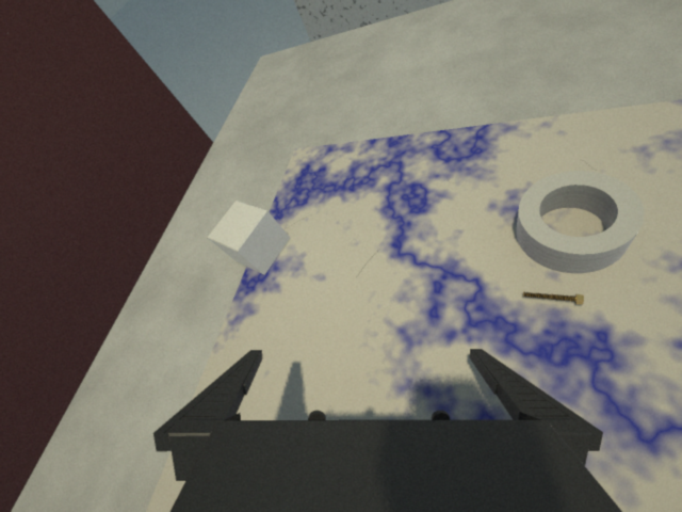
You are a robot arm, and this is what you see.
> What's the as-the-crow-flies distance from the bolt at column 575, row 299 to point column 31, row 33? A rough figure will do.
59 cm
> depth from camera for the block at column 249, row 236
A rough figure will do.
22 cm
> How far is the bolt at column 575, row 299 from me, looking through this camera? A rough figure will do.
16 cm
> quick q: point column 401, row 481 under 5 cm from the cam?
No
